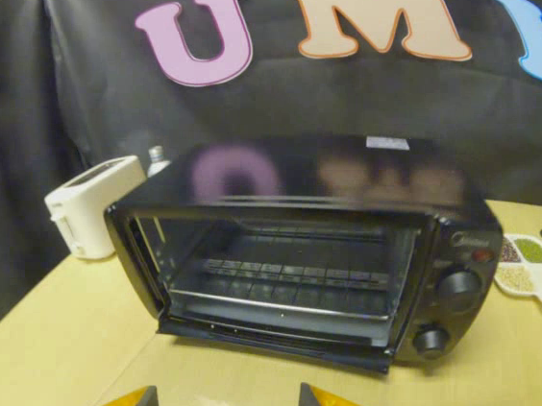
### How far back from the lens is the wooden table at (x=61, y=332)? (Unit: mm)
361 mm or so.

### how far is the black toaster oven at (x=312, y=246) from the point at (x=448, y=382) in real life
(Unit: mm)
I get 273 mm.

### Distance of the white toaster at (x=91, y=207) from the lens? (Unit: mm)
About 499 mm.

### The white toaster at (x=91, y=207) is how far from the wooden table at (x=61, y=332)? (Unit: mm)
It comes to 255 mm.

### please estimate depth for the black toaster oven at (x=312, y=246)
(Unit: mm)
Somewhere near 437 mm.

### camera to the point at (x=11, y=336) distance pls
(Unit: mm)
The point at (x=11, y=336) sits about 354 mm away.

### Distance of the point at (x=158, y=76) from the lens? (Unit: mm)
Estimated at 717 mm.

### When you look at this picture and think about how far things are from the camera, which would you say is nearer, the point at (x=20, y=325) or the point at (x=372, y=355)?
The point at (x=372, y=355) is nearer.

